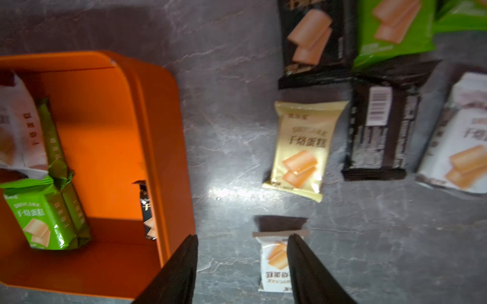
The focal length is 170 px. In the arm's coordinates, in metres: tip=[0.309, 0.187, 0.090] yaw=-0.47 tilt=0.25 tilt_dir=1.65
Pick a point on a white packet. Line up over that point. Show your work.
White packet: at (274, 266)
Spot straight below the gripper: (252, 182)
Gap right in the picture ≈ 0.026 m
Gap up in the picture ≈ -0.082 m
Picture right, in the arm's axes = (cos(yaw), sin(yaw)) = (cos(-0.47), sin(-0.47)) = (0.892, -0.453)
Picture up, in the arm's axes = (-sin(yaw), cos(yaw)) = (0.453, 0.892)
Move = gap right · picture right + gap up · picture up = 0.026 · (0.892, -0.453) + (-0.082) · (0.453, 0.892) = (-0.014, -0.085) m
Goal = tip + move = (0.309, 0.187) + (-0.014, -0.085) = (0.295, 0.102) m
Length of the move = √((-0.014)² + (-0.085)²) = 0.086 m
Lined up before moving (within 0.02 m)? 0.086 ≥ 0.02, so no
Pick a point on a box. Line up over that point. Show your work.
Box: at (112, 94)
Spot straight below the gripper: (252, 182)
Gap right in the picture ≈ -0.134 m
Gap up in the picture ≈ 0.079 m
Picture right, in the arm's axes = (cos(yaw), sin(yaw)) = (cos(-0.47), sin(-0.47)) = (0.892, -0.453)
Picture up, in the arm's axes = (-sin(yaw), cos(yaw)) = (0.453, 0.892)
Move = gap right · picture right + gap up · picture up = -0.134 · (0.892, -0.453) + 0.079 · (0.453, 0.892) = (-0.084, 0.131) m
Goal = tip + move = (0.309, 0.187) + (-0.084, 0.131) = (0.225, 0.318) m
Length of the move = √((-0.084)² + 0.131²) = 0.156 m
Lined up before moving (within 0.02 m)? 0.156 ≥ 0.02, so no
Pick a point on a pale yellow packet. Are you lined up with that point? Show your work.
Pale yellow packet: at (307, 121)
Spot straight below the gripper: (252, 182)
Gap right in the picture ≈ 0.043 m
Gap up in the picture ≈ 0.058 m
Picture right, in the arm's axes = (cos(yaw), sin(yaw)) = (cos(-0.47), sin(-0.47)) = (0.892, -0.453)
Picture up, in the arm's axes = (-sin(yaw), cos(yaw)) = (0.453, 0.892)
Move = gap right · picture right + gap up · picture up = 0.043 · (0.892, -0.453) + 0.058 · (0.453, 0.892) = (0.065, 0.032) m
Goal = tip + move = (0.309, 0.187) + (0.065, 0.032) = (0.374, 0.219) m
Length of the move = √(0.065² + 0.032²) = 0.072 m
Lined up (within 0.02 m)? 0.072 ≥ 0.02, so no
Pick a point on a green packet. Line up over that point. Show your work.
Green packet: at (394, 22)
Spot straight below the gripper: (252, 182)
Gap right in the picture ≈ 0.094 m
Gap up in the picture ≈ 0.122 m
Picture right, in the arm's axes = (cos(yaw), sin(yaw)) = (cos(-0.47), sin(-0.47)) = (0.892, -0.453)
Picture up, in the arm's axes = (-sin(yaw), cos(yaw)) = (0.453, 0.892)
Move = gap right · picture right + gap up · picture up = 0.094 · (0.892, -0.453) + 0.122 · (0.453, 0.892) = (0.139, 0.066) m
Goal = tip + move = (0.309, 0.187) + (0.139, 0.066) = (0.448, 0.253) m
Length of the move = √(0.139² + 0.066²) = 0.154 m
Lined up before moving (within 0.02 m)? 0.154 ≥ 0.02, so no
